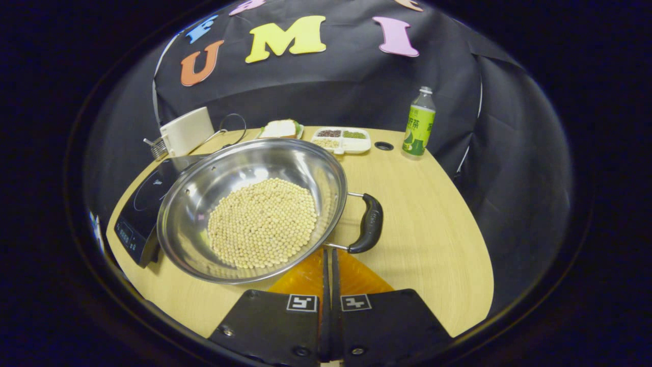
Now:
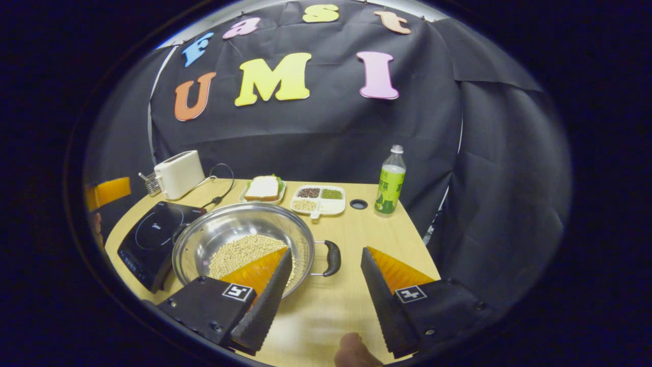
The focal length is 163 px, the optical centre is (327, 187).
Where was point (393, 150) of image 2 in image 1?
[422, 90]
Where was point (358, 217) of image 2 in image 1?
[385, 157]
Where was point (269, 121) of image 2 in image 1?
[282, 73]
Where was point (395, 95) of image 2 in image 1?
[415, 53]
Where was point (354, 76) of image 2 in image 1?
[372, 34]
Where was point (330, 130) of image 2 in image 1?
[349, 79]
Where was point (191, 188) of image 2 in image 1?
[199, 144]
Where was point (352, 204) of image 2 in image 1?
[377, 145]
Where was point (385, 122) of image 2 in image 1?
[406, 77]
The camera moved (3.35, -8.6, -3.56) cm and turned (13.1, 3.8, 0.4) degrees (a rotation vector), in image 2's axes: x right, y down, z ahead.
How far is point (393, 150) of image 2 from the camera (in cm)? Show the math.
In image 1: (422, 90)
Lens distortion: too large to triangulate
Estimated depth ≈ 35.9 cm
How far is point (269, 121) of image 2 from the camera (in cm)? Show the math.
In image 1: (282, 73)
Lens distortion: too large to triangulate
Estimated depth ≈ 64.6 cm
